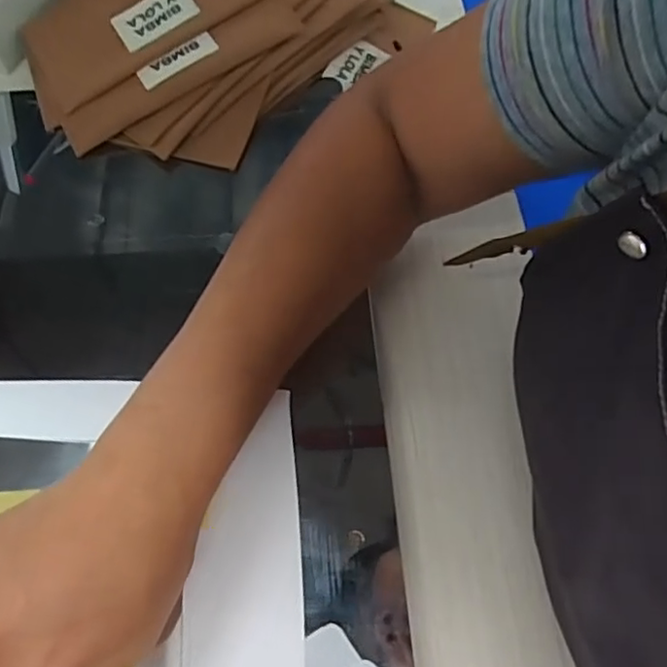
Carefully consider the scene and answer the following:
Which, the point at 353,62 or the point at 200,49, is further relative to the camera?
the point at 353,62

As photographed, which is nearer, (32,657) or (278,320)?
(32,657)

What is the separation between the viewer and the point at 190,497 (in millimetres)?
256

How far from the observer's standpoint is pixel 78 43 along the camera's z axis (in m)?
0.44

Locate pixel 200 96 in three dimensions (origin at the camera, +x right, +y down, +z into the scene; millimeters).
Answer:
(-93, -163, 413)

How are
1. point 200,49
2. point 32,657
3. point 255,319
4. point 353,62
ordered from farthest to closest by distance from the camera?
point 353,62
point 200,49
point 255,319
point 32,657

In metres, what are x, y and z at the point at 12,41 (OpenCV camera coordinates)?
(-0.252, -0.228, 0.457)

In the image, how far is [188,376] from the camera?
0.27 m

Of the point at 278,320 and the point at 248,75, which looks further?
the point at 248,75

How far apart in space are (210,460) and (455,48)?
221 mm

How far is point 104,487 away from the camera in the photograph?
24.4 centimetres

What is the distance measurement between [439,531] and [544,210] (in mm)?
224

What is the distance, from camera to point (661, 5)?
221mm

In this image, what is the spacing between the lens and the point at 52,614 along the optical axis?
22.2 cm

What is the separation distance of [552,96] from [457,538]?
0.21 metres

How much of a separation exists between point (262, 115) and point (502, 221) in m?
0.19

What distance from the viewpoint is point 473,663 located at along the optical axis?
29.8cm

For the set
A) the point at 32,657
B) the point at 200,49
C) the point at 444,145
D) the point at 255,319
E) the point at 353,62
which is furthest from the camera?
the point at 353,62

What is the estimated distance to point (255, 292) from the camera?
281 mm

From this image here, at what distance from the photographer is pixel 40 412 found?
32.7cm

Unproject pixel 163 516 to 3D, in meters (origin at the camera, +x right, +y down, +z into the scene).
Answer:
(-0.071, 0.075, 0.249)

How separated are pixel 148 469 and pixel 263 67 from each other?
0.30 metres

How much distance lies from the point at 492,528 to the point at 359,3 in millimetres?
383
